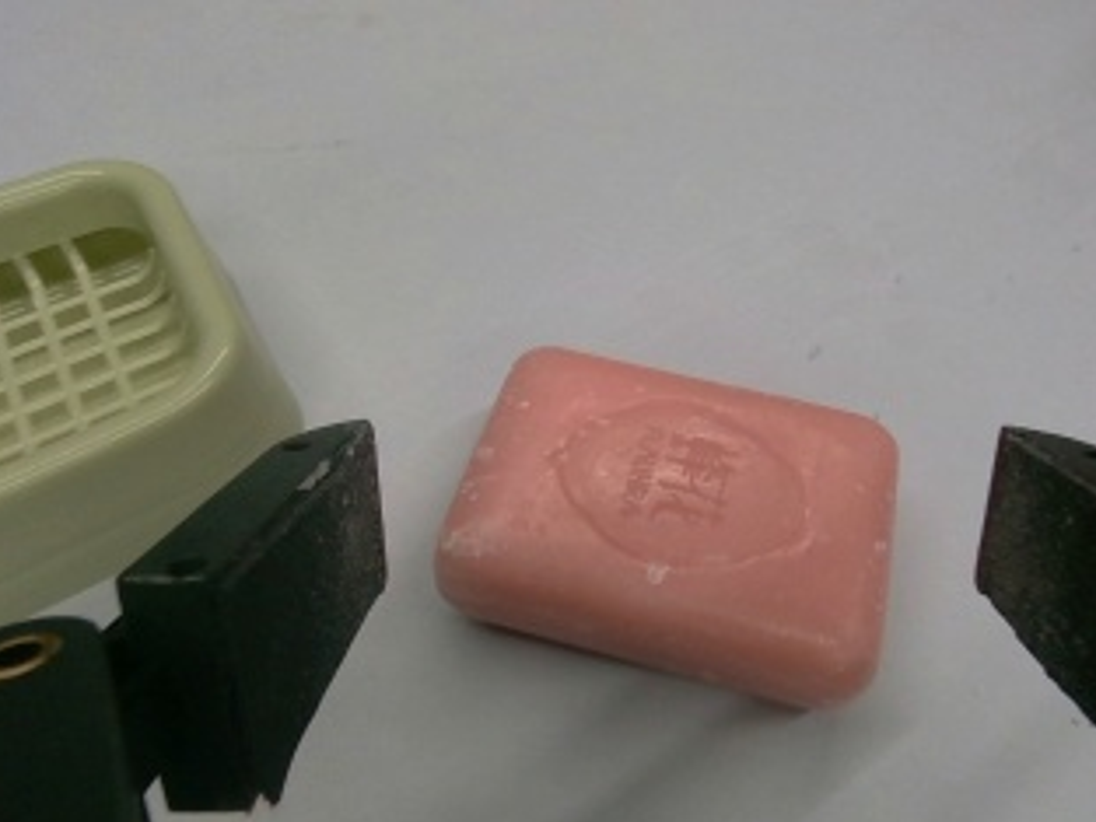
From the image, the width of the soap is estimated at 5.2 centimetres.
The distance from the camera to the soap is 12.8 centimetres.
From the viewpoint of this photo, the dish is 15.9 centimetres away.
